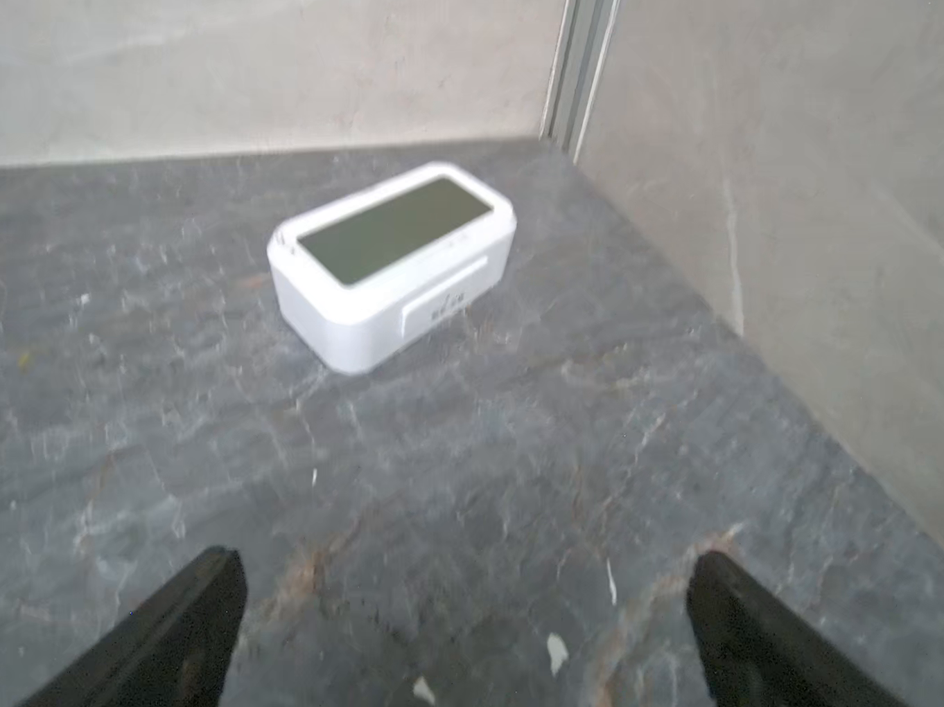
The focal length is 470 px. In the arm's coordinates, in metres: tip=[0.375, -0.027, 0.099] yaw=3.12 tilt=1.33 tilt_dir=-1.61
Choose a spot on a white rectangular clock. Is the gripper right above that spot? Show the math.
White rectangular clock: at (391, 264)
Spot straight below the gripper: (435, 692)
Gap right in the image: about -0.031 m
Gap up in the image: about 0.153 m
Image right, in the arm's axes = (cos(yaw), sin(yaw)) = (cos(3.12), sin(3.12)) = (-1.000, 0.022)
Image up, in the arm's axes = (-sin(yaw), cos(yaw)) = (-0.022, -1.000)
Move = gap right * image right + gap up * image up = -0.031 * (-1.000, 0.022) + 0.153 * (-0.022, -1.000) = (0.028, -0.154) m
Target = tip + move = (0.375, -0.027) + (0.028, -0.154) = (0.403, -0.181) m
Distance to move = sqrt(0.028^2 + (-0.154)^2) = 0.157 m
Lined up (within 0.02 m)? 0.157 >= 0.02, so no
